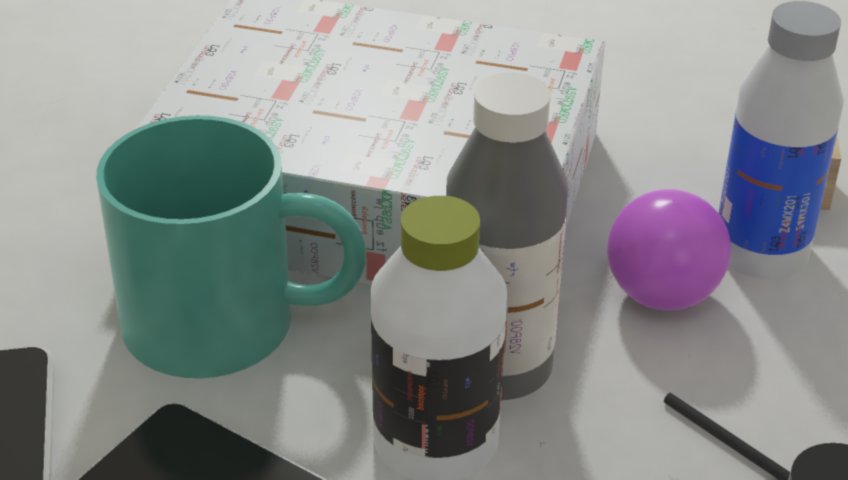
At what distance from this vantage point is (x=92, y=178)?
0.775 m

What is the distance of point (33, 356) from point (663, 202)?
29.1cm

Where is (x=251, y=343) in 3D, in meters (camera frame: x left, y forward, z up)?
(0.077, 0.658, -0.046)

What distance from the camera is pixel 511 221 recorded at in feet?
1.929

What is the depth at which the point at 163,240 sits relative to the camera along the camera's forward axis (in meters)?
0.611

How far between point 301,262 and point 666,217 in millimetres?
176

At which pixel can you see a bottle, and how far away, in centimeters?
[517,217], 58.8 centimeters

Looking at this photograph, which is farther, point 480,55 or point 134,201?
point 480,55

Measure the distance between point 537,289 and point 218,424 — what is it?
14.7cm

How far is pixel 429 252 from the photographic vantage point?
1.810ft

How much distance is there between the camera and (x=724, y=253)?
2.203 ft

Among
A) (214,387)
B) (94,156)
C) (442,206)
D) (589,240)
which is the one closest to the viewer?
(442,206)

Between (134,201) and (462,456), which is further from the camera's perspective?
(134,201)

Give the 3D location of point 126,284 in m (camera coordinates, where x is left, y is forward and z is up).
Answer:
(0.129, 0.640, -0.019)

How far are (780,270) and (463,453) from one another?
204 millimetres

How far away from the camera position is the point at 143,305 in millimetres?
640

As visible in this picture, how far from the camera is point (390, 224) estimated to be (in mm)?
683

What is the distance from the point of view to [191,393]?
65.2 centimetres
